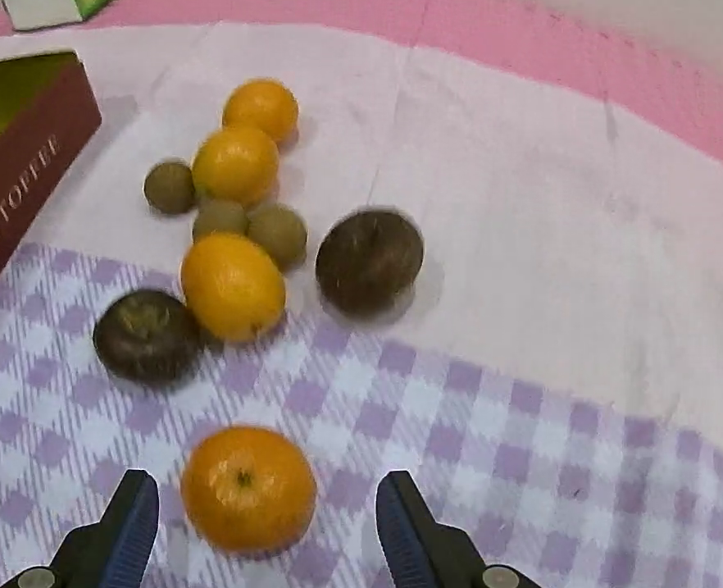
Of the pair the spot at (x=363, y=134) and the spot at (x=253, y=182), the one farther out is the spot at (x=363, y=134).
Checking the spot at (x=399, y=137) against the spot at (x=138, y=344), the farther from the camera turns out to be the spot at (x=399, y=137).
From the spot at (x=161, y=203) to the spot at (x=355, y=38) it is twenty-one centimetres.
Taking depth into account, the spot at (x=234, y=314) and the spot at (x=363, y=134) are fourteen centimetres apart.
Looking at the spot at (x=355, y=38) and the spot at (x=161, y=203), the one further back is the spot at (x=355, y=38).
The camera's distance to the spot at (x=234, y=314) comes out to sixteen centimetres.
